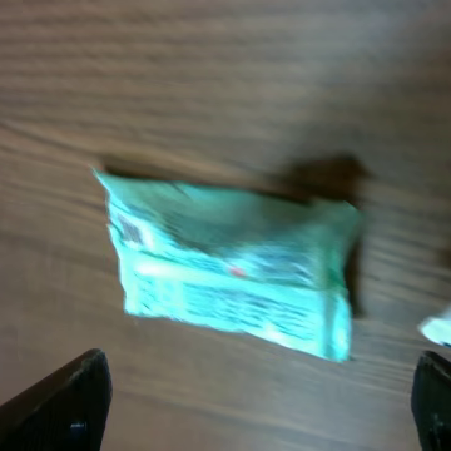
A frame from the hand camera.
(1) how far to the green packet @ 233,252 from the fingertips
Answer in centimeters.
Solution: 7.5 centimeters.
